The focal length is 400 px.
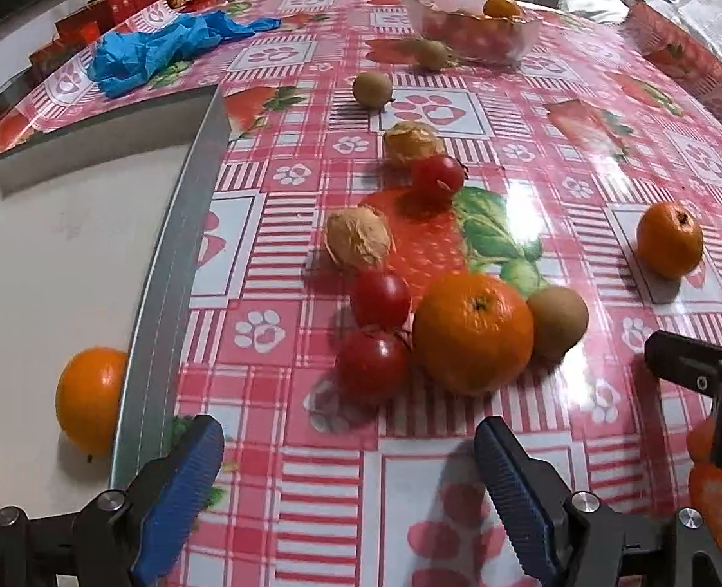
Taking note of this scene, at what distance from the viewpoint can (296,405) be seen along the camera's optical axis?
0.420ft

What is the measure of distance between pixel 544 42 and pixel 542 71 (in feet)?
0.387

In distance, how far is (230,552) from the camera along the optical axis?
3.88 inches

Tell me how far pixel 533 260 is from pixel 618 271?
46mm

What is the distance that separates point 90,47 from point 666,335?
0.581 m

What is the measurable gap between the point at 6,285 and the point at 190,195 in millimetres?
134

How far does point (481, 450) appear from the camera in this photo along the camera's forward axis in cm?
10.8

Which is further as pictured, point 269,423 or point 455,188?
point 455,188

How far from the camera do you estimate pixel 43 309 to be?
150mm

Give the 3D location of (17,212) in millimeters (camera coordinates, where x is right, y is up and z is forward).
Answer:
(-243, 63, 199)

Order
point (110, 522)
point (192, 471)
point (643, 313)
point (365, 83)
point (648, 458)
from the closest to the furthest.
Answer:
1. point (110, 522)
2. point (192, 471)
3. point (648, 458)
4. point (643, 313)
5. point (365, 83)

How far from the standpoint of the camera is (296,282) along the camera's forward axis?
158mm

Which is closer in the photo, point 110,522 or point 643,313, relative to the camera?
point 110,522

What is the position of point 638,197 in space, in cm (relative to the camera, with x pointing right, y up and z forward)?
(16.6, 5.9, 19.1)

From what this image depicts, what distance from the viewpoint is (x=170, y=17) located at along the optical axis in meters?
0.473

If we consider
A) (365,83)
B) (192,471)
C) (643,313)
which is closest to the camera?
(192,471)

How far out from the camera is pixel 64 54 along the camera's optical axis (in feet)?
3.706

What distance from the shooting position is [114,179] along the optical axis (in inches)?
8.10

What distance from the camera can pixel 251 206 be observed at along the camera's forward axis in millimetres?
187

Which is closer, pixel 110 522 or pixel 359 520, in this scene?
pixel 110 522

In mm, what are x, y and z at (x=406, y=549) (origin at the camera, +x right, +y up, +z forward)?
(14, -76, 100)

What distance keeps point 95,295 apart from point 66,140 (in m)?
0.145
